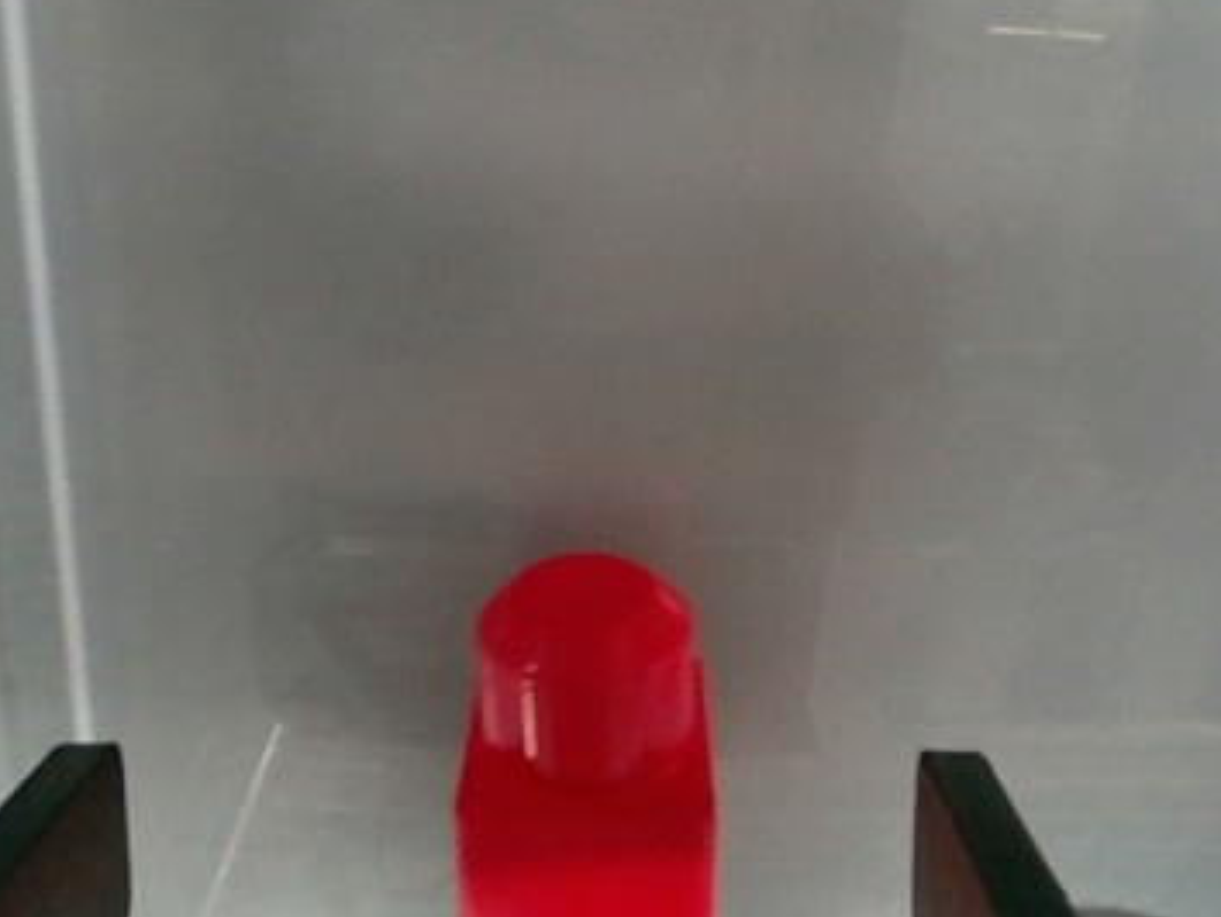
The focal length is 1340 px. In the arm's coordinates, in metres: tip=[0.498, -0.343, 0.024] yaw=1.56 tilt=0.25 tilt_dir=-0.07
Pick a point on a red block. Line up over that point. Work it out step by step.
Red block: pixel (584, 811)
Where the gripper would land: (520, 830)
Offset right in the picture ~ 0.008 m
Offset up in the picture ~ 0.007 m
Picture right, in the arm's axes = (cos(yaw), sin(yaw)) = (cos(1.56), sin(1.56)) = (0.011, 1.000)
Picture up, in the arm's axes = (-sin(yaw), cos(yaw)) = (-1.000, 0.011)
Move = offset right * picture right + offset up * picture up = 0.008 * (0.011, 1.000) + 0.007 * (-1.000, 0.011) = (-0.007, 0.008) m
Goal = tip + move = (0.498, -0.343) + (-0.007, 0.008) = (0.491, -0.335) m
Distance to move = sqrt((-0.007)**2 + 0.008**2) = 0.011 m
Lined up to begin with (within 0.02 m)? 0.011 < 0.02, so yes
